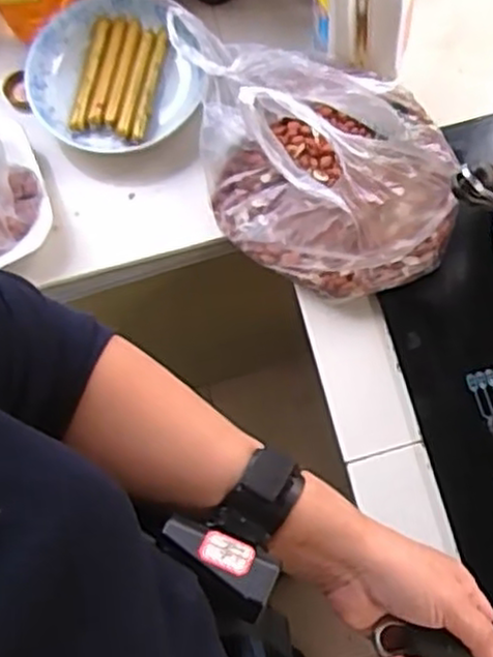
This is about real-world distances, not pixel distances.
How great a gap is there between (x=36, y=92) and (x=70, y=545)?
0.652 m

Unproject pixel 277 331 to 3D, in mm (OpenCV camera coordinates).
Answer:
(61, 6, 1338)

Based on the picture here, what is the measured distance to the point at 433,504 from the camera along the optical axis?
2.184 feet

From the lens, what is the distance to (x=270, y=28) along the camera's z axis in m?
0.825

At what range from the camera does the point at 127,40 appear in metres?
0.808

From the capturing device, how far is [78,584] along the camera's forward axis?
265 millimetres

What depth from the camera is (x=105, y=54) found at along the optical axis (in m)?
0.808

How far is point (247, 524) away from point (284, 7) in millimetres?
617

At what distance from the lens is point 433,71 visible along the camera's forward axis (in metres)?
0.791

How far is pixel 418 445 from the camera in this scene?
26.82 inches

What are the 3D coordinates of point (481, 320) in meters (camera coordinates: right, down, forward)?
(0.290, -0.010, 0.875)

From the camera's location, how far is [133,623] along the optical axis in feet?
0.924

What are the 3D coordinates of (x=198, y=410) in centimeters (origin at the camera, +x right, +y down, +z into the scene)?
(-2.6, 4.8, 43.7)

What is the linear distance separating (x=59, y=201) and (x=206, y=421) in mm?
447

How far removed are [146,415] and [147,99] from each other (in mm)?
476

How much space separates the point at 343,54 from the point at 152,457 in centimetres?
47.8

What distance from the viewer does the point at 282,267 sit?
28.20 inches
